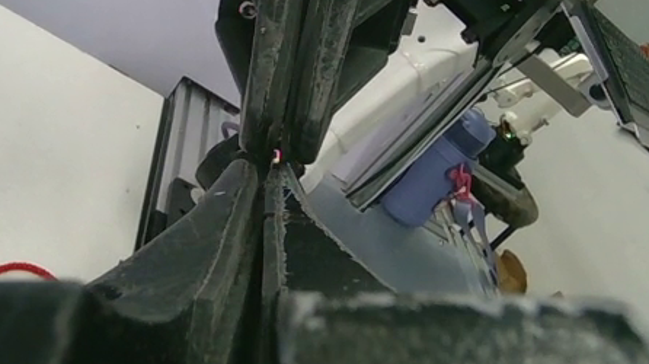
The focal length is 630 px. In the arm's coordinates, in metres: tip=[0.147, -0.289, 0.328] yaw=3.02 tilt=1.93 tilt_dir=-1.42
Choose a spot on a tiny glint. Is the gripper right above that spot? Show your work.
Tiny glint: pixel (276, 156)
Where the gripper would land: (262, 173)
Offset right in the image ≈ -0.001 m
Offset up in the image ≈ -0.002 m
Image right, in the arm's axes = (cos(yaw), sin(yaw)) = (cos(3.02), sin(3.02)) = (-0.993, 0.121)
Image up, in the arm's axes = (-sin(yaw), cos(yaw)) = (-0.121, -0.993)
Move = offset right · image right + offset up · image up = -0.001 · (-0.993, 0.121) + (-0.002) · (-0.121, -0.993) = (0.001, 0.002) m
Target = tip + move = (0.147, -0.289) + (0.001, 0.002) = (0.148, -0.287) m
Distance to move = √(0.001² + 0.002²) = 0.002 m
Lined up (within 0.02 m)? 0.002 < 0.02, so yes
